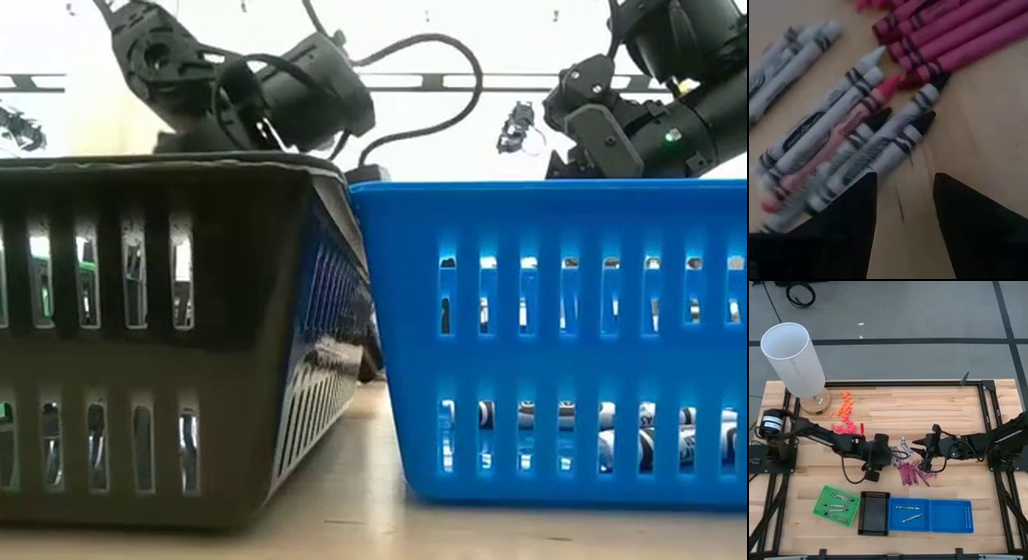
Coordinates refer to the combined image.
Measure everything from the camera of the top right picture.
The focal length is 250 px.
<question>Sideways move to line up with the magenta group located at (965, 31), please.
(a) 1.1 in to the left
(b) 1.1 in to the right</question>
<answer>b</answer>
<question>Sideways move to line up with the small grey group located at (766, 79), please.
(a) 3.0 in to the right
(b) 3.0 in to the left</question>
<answer>b</answer>
<question>Quick check: fingertips to the magenta group located at (965, 31), along the approach axis, how far?</question>
<answer>1.2 in</answer>
<question>in gripper frame, up/down to the small grey group located at (766, 79)?
(a) 1.6 in up
(b) 1.6 in down</question>
<answer>a</answer>
